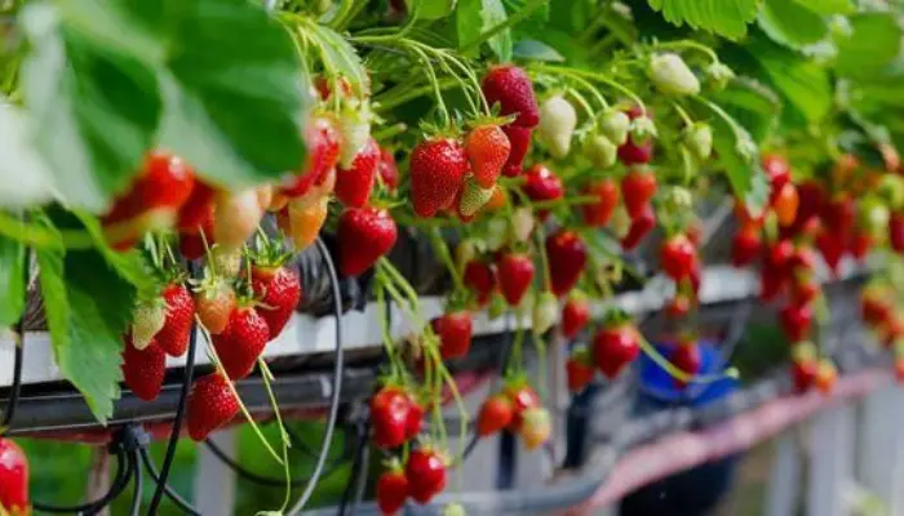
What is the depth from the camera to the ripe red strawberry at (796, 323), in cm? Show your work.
Edges: (794, 304), (794, 342)
Actual span across the view ≈ 4.3 cm
Span in the image = 342 - 304 = 38 px
Focal length ≈ 2060 px
Depth = focal length · actual span / span in the image = 2060 · 4.3 / 38 = 233.1 cm
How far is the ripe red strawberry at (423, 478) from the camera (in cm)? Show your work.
Edges: (425, 447), (425, 503)
Actual span across the view ≈ 3.7 cm
Span in the image = 503 - 447 = 56 px
Depth = focal length · actual span / span in the image = 2060 · 3.7 / 56 = 136.1 cm
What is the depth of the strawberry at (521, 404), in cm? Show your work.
Edges: (512, 384), (517, 432)
Actual span across the view ≈ 3.5 cm
Span in the image = √((517 - 512)² + (432 - 384)²) = 48 px
Depth = focal length · actual span / span in the image = 2060 · 3.5 / 48 = 150.2 cm
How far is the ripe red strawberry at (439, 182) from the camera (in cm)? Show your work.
Edges: (433, 138), (433, 217)
Actual span across the view ≈ 4.1 cm
Span in the image = 217 - 138 = 79 px
Depth = focal length · actual span / span in the image = 2060 · 4.1 / 79 = 106.9 cm
